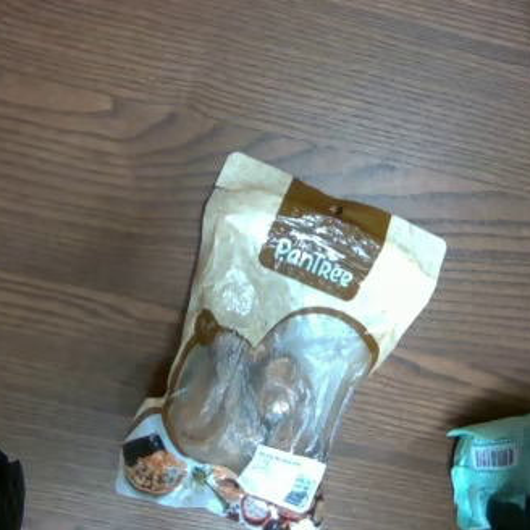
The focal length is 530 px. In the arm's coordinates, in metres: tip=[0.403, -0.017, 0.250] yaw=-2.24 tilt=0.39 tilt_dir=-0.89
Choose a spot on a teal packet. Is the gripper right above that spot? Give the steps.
Teal packet: pixel (511, 450)
Going straight down, the gripper lands at: (231, 317)
Error right in the image ≈ 0.188 m
Error up in the image ≈ -0.091 m
Image right, in the arm's axes = (cos(yaw), sin(yaw)) = (cos(-2.24), sin(-2.24)) = (-0.620, -0.784)
Image up, in the arm's axes = (-sin(yaw), cos(yaw)) = (0.784, -0.620)
Move = error right × image right + error up × image up = 0.188 × (-0.620, -0.784) + (-0.091) × (0.784, -0.620) = (-0.188, -0.091) m
New position = tip + move = (0.403, -0.017) + (-0.188, -0.091) = (0.215, -0.108) m
Distance to move = √((-0.188)² + (-0.091)²) = 0.209 m
Lined up (within 0.02 m)? 0.209 ≥ 0.02, so no
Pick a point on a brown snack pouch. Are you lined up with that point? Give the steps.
Brown snack pouch: pixel (317, 267)
Going straight down, the gripper lands at: (231, 317)
Error right in the image ≈ 0.055 m
Error up in the image ≈ 0.031 m
Image right, in the arm's axes = (cos(yaw), sin(yaw)) = (cos(-2.24), sin(-2.24)) = (-0.620, -0.784)
Image up, in the arm's axes = (-sin(yaw), cos(yaw)) = (0.784, -0.620)
Move = error right × image right + error up × image up = 0.055 × (-0.620, -0.784) + 0.031 × (0.784, -0.620) = (-0.010, -0.062) m
New position = tip + move = (0.403, -0.017) + (-0.010, -0.062) = (0.393, -0.079) m
Distance to move = √((-0.010)² + (-0.062)²) = 0.063 m
Lined up (within 0.02 m)? 0.063 ≥ 0.02, so no
